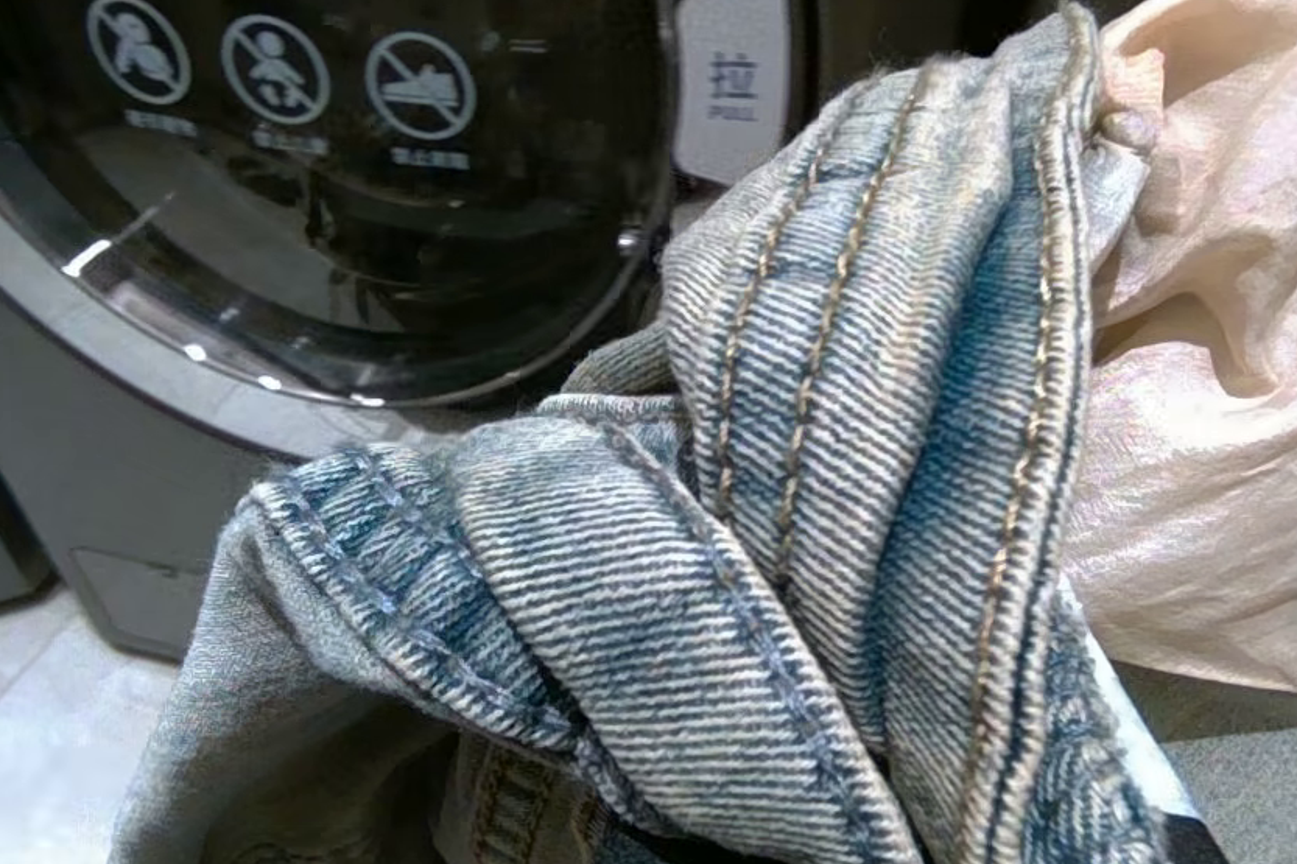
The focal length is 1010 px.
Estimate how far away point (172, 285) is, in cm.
61.6
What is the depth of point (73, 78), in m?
0.532
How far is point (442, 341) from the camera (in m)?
0.626
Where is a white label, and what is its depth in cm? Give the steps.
Position in the image: (724, 134)
Edges: (680, 80), (787, 82)
Apparent size = sqrt((787 - 680)^2 + (82 - 80)^2) = 107 px
True size ≈ 5.2 cm
Distance = focal length * true size / apparent size = 1010 * 5.2 / 107 = 49.1 cm
